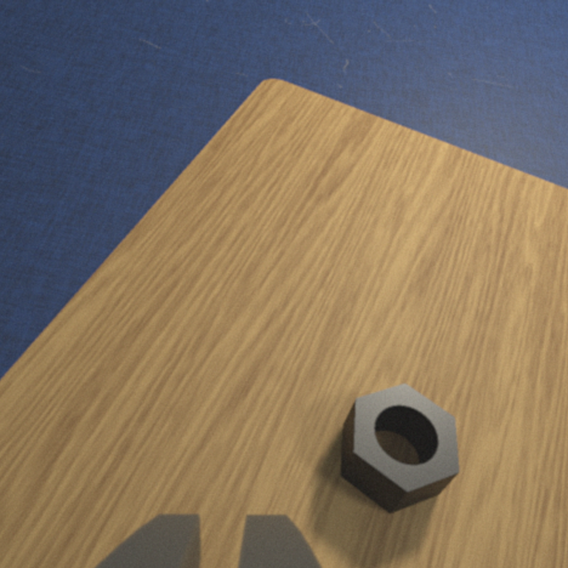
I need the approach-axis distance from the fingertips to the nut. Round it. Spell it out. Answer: Fourteen centimetres
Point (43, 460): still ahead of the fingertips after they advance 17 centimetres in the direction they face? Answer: No
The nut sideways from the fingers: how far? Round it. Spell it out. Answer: Six centimetres to the right
